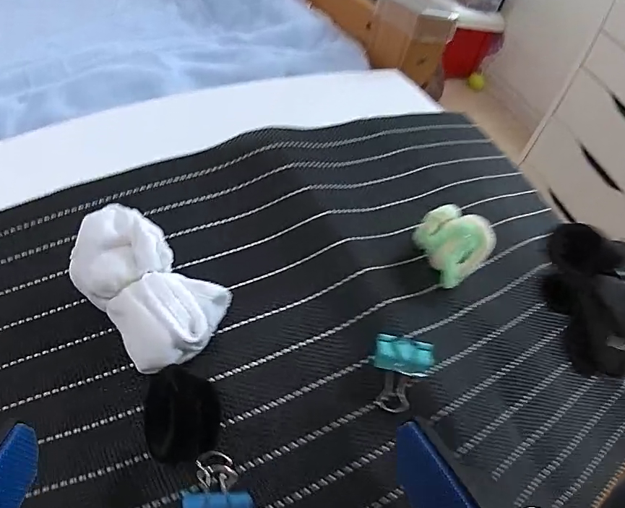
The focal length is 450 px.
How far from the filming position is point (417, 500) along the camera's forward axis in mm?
97

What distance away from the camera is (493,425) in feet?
0.66

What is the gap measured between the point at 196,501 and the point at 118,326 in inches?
2.99

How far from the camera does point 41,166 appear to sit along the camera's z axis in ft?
0.77

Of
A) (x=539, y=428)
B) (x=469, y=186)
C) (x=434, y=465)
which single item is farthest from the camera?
(x=469, y=186)

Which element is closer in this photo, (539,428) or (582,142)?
(539,428)

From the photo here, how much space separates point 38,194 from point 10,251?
4.4cm

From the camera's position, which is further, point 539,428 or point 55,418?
point 539,428

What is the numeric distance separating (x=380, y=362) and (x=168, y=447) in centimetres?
10.0

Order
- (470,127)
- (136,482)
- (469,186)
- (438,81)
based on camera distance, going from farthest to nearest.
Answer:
1. (438,81)
2. (470,127)
3. (469,186)
4. (136,482)

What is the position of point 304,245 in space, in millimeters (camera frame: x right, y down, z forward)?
(-4, -5, 235)

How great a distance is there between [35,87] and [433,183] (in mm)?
379

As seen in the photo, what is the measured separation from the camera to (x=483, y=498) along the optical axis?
78 mm

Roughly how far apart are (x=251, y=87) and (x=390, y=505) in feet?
0.96

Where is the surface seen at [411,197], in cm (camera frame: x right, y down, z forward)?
(6.5, -3.7, 28.5)

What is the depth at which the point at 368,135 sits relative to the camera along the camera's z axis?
31.7cm

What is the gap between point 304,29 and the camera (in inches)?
18.01

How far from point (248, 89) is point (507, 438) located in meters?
0.29

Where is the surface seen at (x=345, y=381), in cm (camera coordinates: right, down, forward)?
(1.6, 5.7, 19.5)

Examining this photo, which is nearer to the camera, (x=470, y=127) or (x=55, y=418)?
(x=55, y=418)

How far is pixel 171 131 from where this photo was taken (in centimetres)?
27.5

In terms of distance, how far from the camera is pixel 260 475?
0.528ft

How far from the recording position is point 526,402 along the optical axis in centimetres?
21.4
